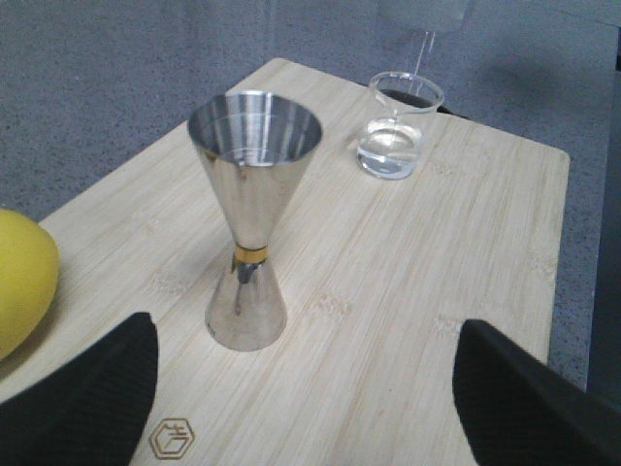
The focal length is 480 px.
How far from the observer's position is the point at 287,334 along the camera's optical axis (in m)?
0.237

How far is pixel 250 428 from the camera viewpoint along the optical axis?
0.662 feet

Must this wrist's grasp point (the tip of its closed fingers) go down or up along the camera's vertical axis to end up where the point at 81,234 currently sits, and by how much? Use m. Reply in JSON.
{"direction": "up", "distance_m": 0.021}

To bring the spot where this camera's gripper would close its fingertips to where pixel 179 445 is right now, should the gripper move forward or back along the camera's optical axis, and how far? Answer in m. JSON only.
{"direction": "forward", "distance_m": 0.077}

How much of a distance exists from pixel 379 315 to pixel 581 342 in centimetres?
12.4

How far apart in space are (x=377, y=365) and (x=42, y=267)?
0.156 metres

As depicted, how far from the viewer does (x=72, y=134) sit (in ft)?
1.195

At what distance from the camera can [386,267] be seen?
11.01 inches

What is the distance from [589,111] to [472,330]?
0.482 meters

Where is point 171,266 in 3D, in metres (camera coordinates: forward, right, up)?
(0.260, -0.076, -0.029)

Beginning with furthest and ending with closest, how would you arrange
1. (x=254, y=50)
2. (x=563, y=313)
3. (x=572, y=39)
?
(x=572, y=39), (x=254, y=50), (x=563, y=313)

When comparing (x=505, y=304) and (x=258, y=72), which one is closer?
(x=505, y=304)

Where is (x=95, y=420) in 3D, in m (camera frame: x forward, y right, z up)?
(0.084, -0.038, -0.036)

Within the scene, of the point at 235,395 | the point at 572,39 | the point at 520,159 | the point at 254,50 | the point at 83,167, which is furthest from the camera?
the point at 572,39

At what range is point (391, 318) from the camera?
25.3 cm

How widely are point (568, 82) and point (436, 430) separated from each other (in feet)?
1.561

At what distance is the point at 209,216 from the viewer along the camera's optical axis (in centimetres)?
29.3

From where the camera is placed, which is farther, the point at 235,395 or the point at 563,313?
the point at 563,313

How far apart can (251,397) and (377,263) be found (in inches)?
4.28

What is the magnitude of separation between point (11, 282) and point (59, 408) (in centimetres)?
13.7

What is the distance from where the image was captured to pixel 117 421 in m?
0.094

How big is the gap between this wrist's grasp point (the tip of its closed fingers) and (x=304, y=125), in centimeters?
9.0

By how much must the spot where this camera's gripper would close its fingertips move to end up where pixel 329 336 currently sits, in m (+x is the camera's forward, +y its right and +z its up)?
(0.124, 0.010, -0.029)

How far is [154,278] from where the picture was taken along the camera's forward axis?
0.253m

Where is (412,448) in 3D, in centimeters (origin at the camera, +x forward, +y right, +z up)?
(20.4, 4.3, -9.9)

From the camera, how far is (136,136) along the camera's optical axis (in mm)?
372
